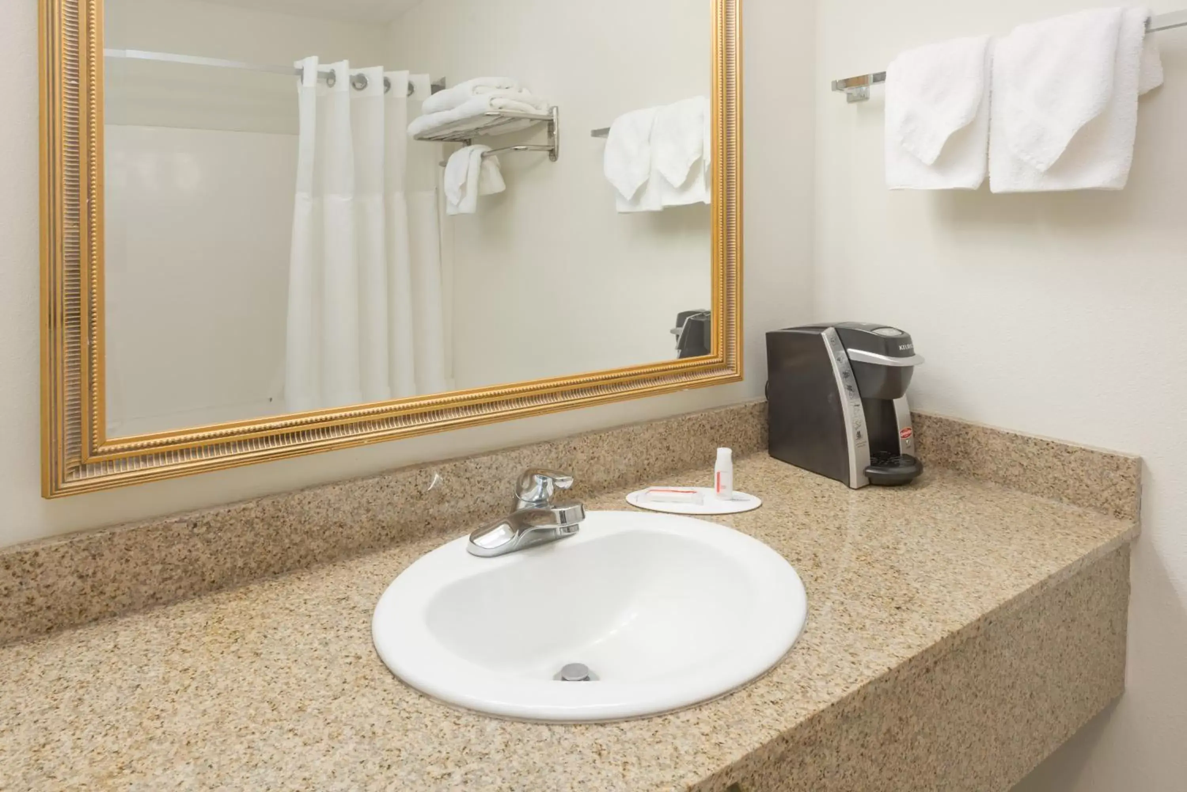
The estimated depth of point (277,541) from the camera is 1.2m.
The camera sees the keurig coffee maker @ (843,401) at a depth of 1.5m.
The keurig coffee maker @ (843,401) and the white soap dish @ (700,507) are 0.3m apart.
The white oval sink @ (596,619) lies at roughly 1.3m from the camera.
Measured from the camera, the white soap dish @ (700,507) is 1.5m away.
